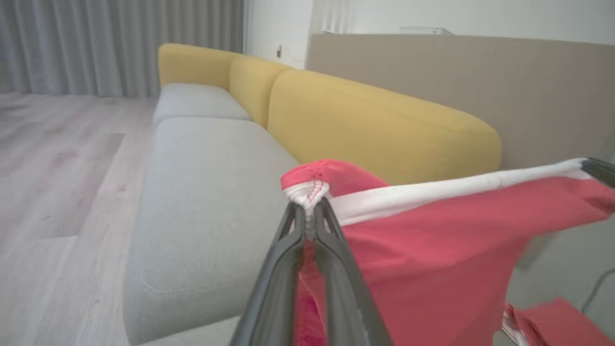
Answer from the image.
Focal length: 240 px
**How far does the point at (120, 39) lie from the point of view of this shot? A rough figure will do.**
Around 2526 mm.

**Not the pixel distance, the real one: how far is the point at (120, 39) from the point at (403, 206)? A rough figure will do.**
Around 3613 mm.

**the depth at the point at (546, 326)? A rough figure will do.**
Around 356 mm.

